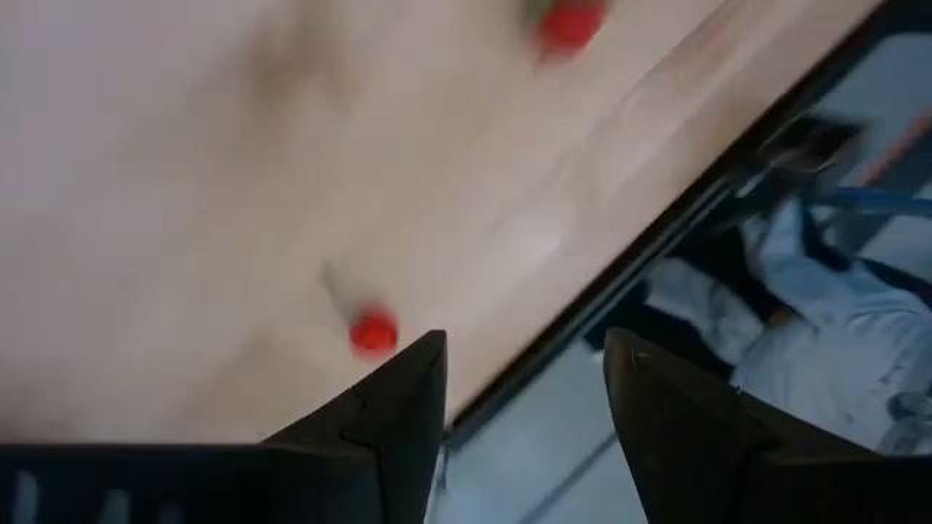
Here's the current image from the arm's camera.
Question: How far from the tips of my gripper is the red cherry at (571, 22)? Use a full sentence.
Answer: The Euclidean distance from the gripper fingertips to the red cherry at (571, 22) is 167 millimeters.

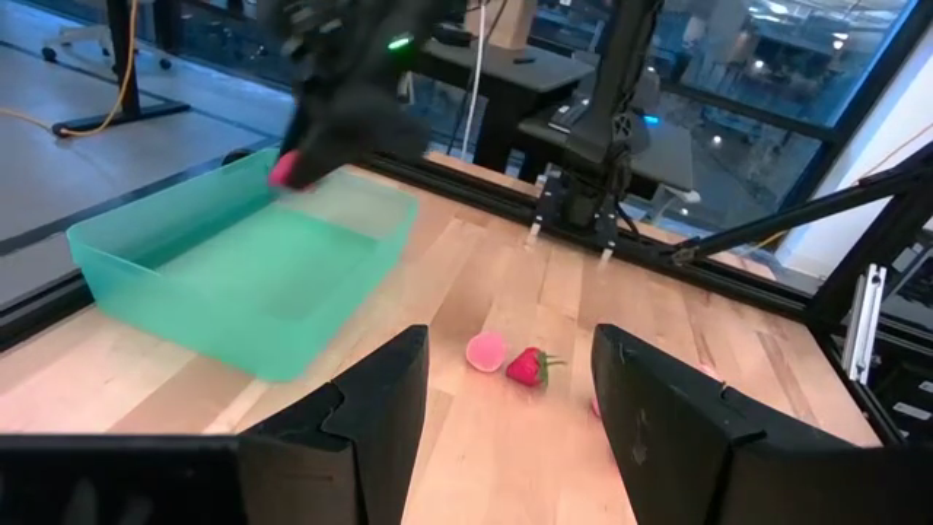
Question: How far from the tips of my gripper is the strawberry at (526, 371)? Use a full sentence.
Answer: The Euclidean distance from the gripper fingertips to the strawberry at (526, 371) is 305 millimeters.

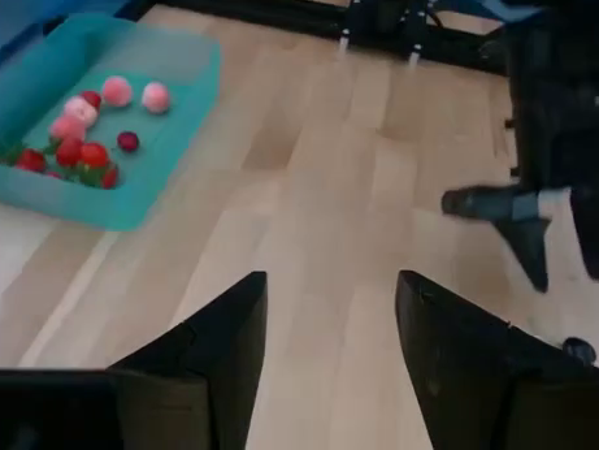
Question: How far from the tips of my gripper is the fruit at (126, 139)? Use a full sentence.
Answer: The Euclidean distance from the gripper fingertips to the fruit at (126, 139) is 400 millimeters.

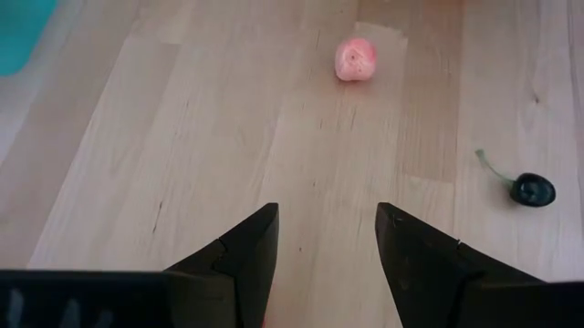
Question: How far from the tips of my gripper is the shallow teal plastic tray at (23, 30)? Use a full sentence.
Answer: The Euclidean distance from the gripper fingertips to the shallow teal plastic tray at (23, 30) is 279 millimeters.

